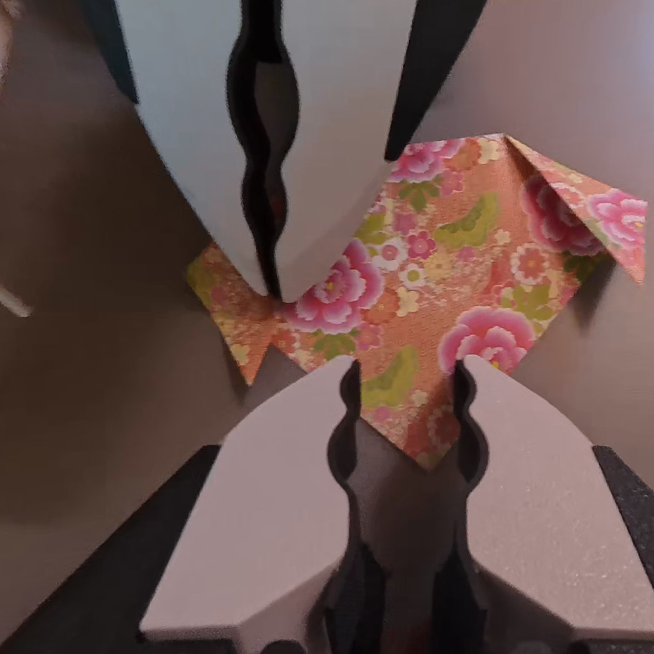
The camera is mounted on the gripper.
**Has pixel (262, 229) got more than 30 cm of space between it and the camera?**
no

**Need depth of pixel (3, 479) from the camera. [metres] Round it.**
0.16 m

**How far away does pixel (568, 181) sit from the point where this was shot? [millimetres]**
150 mm

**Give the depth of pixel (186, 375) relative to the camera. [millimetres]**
160 mm

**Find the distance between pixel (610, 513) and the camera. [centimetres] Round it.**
7 cm

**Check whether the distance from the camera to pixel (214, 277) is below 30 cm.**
yes

